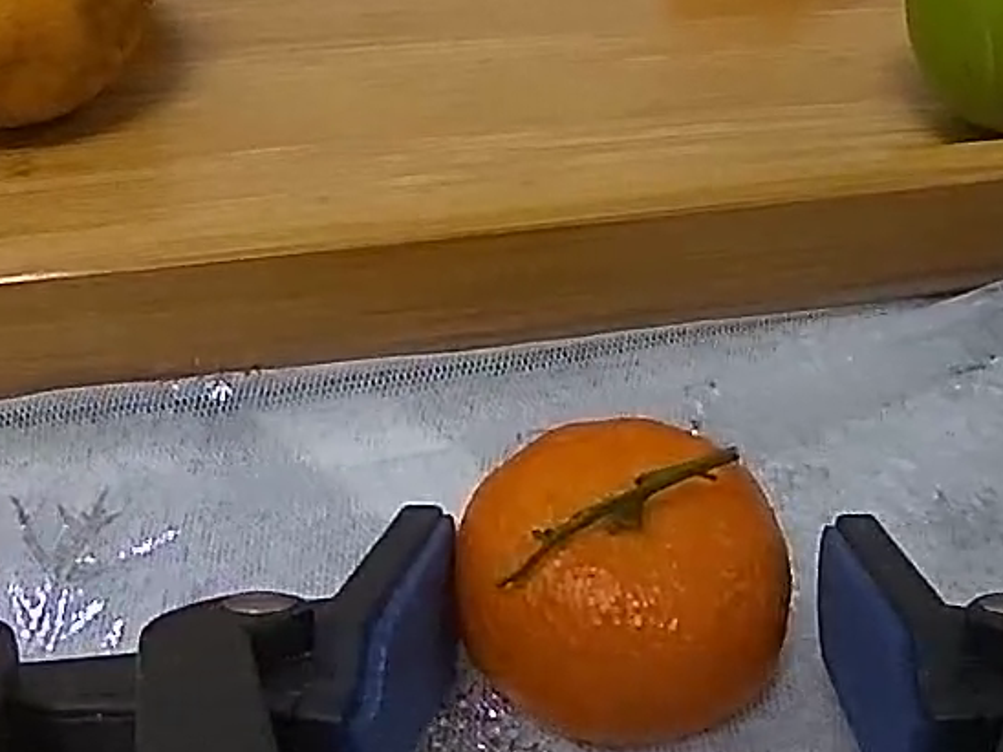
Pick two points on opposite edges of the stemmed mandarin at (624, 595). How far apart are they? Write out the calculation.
Physical size: about 4.0 cm
Endpoints: (624, 418), (624, 747)
Apparent size = 747 - 418 = 329 px
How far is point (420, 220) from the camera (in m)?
0.185
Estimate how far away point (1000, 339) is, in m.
0.219
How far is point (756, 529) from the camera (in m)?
0.156
